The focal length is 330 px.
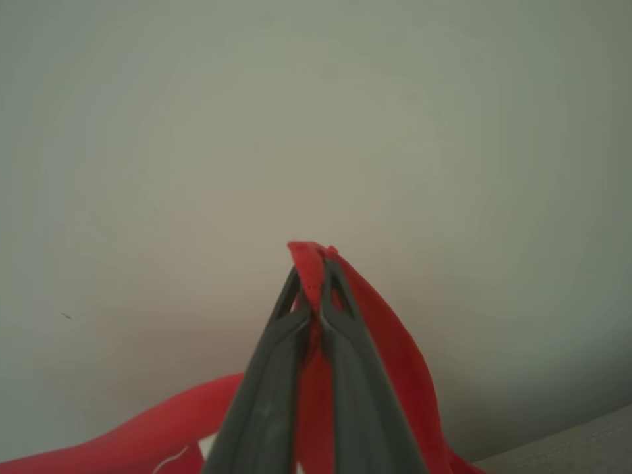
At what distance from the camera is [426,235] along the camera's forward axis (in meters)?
0.292

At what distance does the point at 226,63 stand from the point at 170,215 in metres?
0.133

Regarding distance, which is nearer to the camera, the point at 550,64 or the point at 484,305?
the point at 550,64

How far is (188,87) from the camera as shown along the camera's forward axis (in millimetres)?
257

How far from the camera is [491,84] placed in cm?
23.9

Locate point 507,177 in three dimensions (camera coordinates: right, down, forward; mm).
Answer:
(162, -50, 267)

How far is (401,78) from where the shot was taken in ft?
0.812

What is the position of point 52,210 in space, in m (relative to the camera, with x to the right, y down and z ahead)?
(-0.232, -0.024, 0.290)

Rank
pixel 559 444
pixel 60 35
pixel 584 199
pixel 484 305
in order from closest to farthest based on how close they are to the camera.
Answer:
pixel 559 444 < pixel 60 35 < pixel 584 199 < pixel 484 305

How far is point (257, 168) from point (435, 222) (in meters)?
0.163

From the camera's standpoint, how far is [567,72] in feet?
0.750

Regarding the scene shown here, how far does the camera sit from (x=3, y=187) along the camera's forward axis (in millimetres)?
285

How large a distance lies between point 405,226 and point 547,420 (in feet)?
1.027

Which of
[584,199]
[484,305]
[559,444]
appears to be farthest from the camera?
[484,305]

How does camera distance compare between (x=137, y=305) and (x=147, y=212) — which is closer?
(x=147, y=212)

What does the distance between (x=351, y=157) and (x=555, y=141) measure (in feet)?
0.538

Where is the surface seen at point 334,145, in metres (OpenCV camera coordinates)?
(0.016, -0.074, 0.267)

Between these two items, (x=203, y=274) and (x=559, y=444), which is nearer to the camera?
(x=559, y=444)

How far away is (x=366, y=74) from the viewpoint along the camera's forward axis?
0.817ft

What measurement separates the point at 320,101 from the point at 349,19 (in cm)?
5.8

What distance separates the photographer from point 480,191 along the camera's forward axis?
27.3 cm

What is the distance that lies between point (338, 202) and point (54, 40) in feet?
0.805

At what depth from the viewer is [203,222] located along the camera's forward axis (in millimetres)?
296
